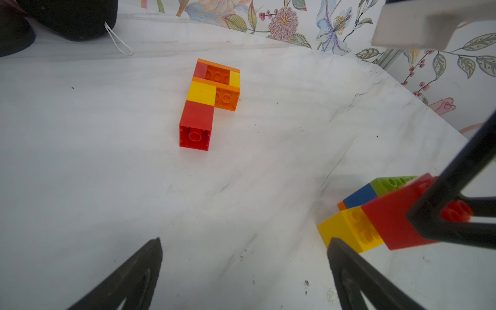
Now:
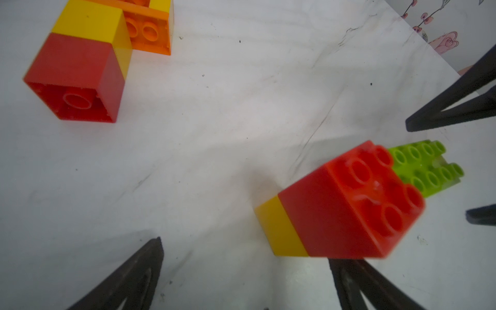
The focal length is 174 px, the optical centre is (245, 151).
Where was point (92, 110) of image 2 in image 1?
[198, 142]
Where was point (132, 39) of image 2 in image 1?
[215, 101]
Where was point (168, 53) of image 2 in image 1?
[234, 109]
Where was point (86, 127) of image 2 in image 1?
[192, 152]
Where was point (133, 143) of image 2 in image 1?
[218, 164]
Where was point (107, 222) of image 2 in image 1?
[208, 208]
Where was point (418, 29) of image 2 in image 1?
[418, 94]
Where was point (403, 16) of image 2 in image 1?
[403, 83]
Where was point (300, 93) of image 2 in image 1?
[321, 140]
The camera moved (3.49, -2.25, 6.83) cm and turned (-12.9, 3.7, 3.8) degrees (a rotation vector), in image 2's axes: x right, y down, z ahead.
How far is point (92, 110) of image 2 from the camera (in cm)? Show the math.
Match in image 1: (198, 142)
Lens distortion: small
With the camera's turn undone = (198, 142) rotated by (12.9, -3.7, -3.8) degrees = (182, 105)
Disparity in x = 182 - 92 = 90 px
Pixels from centre = 182 - 245 = -63 px
Depth = (focal length * move right - pixels from centre * move ahead) / disparity = (174 * 3.49 - (-63) * 6.83) / 90 = (607.26 - (-430.29)) / 90 = 1037.55 / 90 = 11.5 cm
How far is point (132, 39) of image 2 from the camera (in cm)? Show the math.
Match in image 1: (215, 101)
Lens distortion: small, but non-square pixels can throw off triangulation
Estimated depth ≈ 15.1 cm
